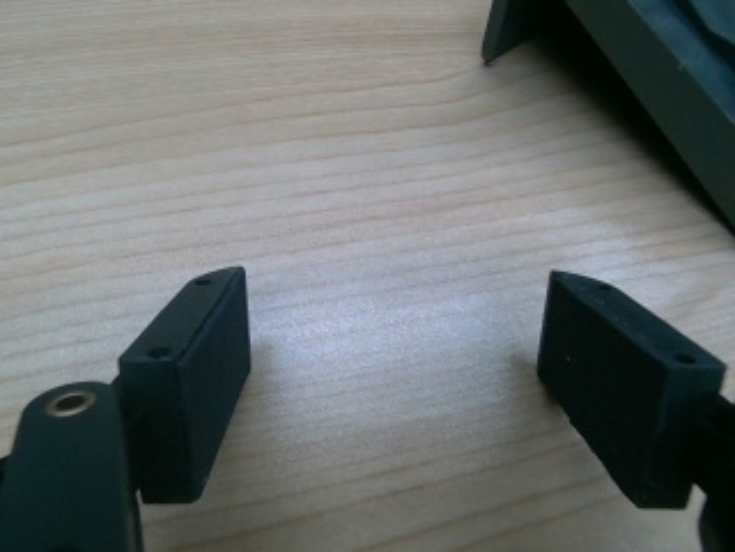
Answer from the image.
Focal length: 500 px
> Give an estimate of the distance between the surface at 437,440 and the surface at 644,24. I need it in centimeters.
approx. 11 cm
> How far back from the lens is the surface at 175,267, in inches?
approx. 5 in
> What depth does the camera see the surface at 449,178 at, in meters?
approx. 0.14 m
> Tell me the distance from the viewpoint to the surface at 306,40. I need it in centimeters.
approx. 16 cm
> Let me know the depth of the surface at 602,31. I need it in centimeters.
approx. 13 cm
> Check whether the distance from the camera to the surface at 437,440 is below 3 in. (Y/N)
N
